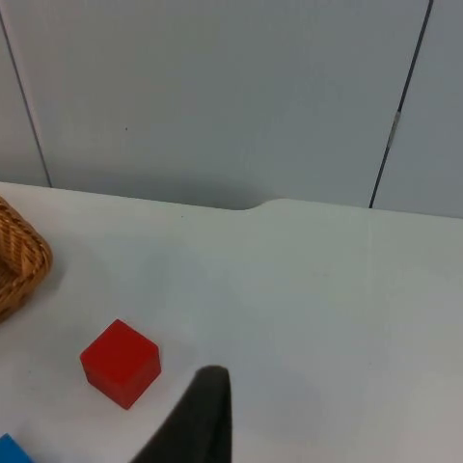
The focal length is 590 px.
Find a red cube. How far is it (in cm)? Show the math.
Pixel: (120, 362)
Edges: (98, 389), (144, 336)
Apparent span = sqrt((144 - 98)^2 + (389 - 336)^2) = 70 px
True span: about 6.3 cm
Depth = focal length * true span / apparent span = 590 * 6.3 / 70 = 53.1 cm
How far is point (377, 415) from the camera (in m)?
0.540
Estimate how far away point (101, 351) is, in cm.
51.5
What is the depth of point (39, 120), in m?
0.668
